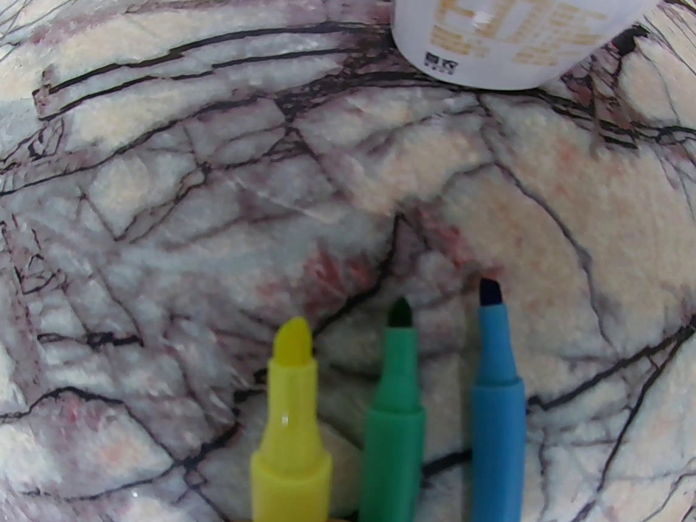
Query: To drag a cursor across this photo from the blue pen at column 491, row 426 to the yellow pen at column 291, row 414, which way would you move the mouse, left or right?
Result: Left
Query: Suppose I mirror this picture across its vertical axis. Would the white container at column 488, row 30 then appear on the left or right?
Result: Left
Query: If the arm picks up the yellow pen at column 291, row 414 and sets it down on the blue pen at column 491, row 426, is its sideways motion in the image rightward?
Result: Yes
